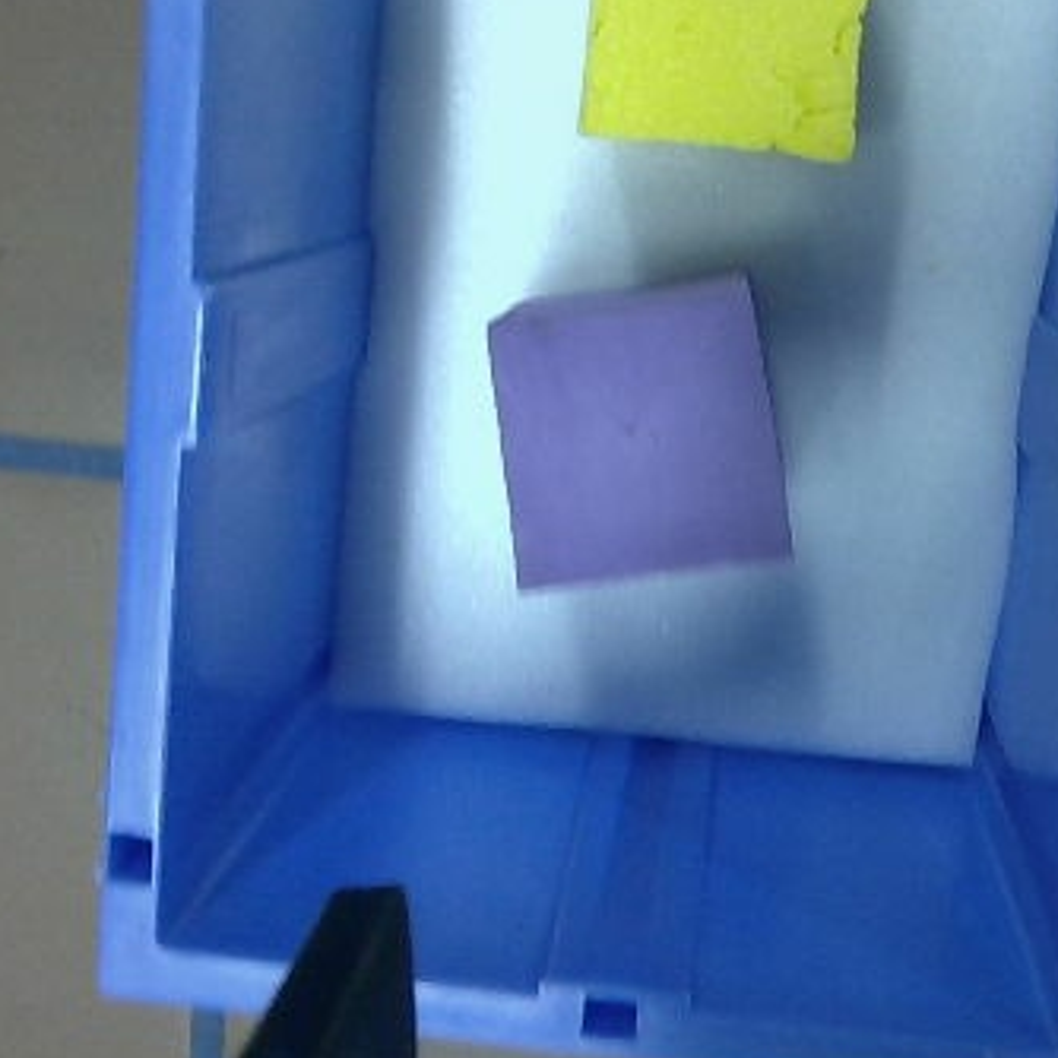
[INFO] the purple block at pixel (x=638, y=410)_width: 5.9 centimetres
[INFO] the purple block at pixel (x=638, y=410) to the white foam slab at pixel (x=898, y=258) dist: 8.9 centimetres
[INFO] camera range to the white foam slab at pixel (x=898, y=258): 36.7 centimetres
